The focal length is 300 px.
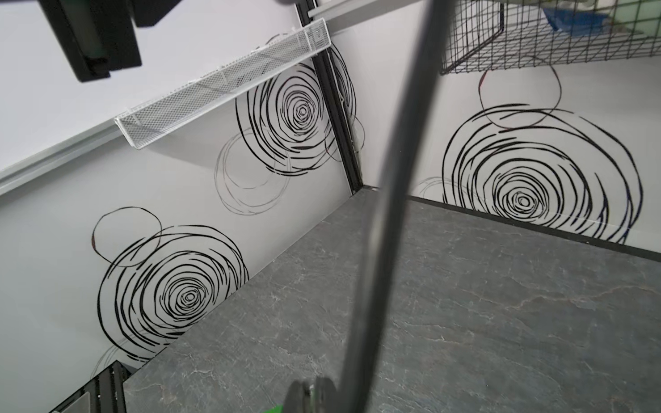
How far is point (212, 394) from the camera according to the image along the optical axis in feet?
1.531

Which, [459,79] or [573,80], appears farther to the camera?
[459,79]

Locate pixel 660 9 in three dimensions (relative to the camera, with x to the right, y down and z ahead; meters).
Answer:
(0.238, -0.133, 0.244)

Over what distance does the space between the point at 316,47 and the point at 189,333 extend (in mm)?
634

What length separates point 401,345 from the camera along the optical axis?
447 mm

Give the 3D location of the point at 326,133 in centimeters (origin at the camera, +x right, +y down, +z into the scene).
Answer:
(-1.6, -18.5, 83.7)

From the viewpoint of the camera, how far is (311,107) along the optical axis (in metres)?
0.791

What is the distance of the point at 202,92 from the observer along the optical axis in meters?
0.572

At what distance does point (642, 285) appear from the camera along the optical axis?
42.2 cm

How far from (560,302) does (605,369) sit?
0.092m

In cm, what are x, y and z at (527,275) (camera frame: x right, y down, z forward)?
(30.3, 10.2, 48.5)

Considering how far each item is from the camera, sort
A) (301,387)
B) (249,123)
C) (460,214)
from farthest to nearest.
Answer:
(249,123) → (460,214) → (301,387)

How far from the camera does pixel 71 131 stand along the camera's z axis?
48.5 cm

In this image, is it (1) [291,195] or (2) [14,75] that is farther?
(1) [291,195]

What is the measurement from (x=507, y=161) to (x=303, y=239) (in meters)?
0.456

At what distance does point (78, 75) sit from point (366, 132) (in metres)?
0.749

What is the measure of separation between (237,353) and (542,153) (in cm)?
62.4

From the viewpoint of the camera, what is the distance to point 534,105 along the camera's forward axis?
0.516 m

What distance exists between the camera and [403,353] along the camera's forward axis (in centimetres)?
43.7

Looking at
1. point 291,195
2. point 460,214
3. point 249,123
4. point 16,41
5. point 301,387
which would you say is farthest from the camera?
point 291,195

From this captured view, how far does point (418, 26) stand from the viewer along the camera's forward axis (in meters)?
0.583

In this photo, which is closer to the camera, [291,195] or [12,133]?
[12,133]

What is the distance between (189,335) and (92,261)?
0.230 metres
